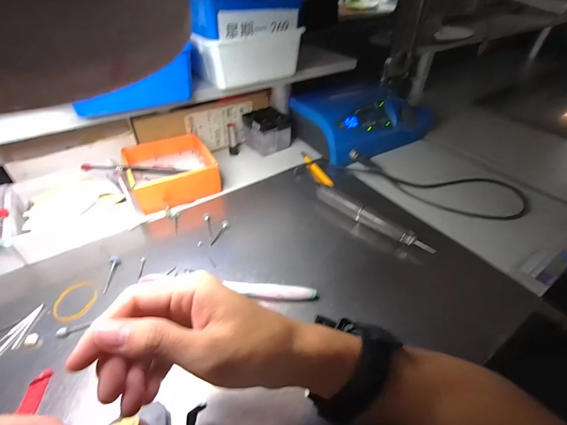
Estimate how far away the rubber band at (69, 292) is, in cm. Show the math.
Edge pixels: (92, 284), (56, 320)
Real size ≈ 5.5 cm
Size in pixels = √((92 - 56)² + (320 - 284)²) = 51 px
Focal length ≈ 290 px
Depth = focal length · real size / size in pixels = 290 · 5.5 / 51 = 31.3 cm
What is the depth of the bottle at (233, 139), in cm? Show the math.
Edge pixels: (231, 123), (234, 155)
Real size ≈ 6.0 cm
Size in pixels = √((234 - 231)² + (155 - 123)²) = 32 px
Depth = focal length · real size / size in pixels = 290 · 6.0 / 32 = 54.4 cm
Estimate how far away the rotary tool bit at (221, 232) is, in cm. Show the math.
Edge pixels: (227, 220), (211, 246)
Real size ≈ 4.0 cm
Size in pixels = √((227 - 211)² + (246 - 220)²) = 31 px
Depth = focal length · real size / size in pixels = 290 · 4.0 / 31 = 37.4 cm
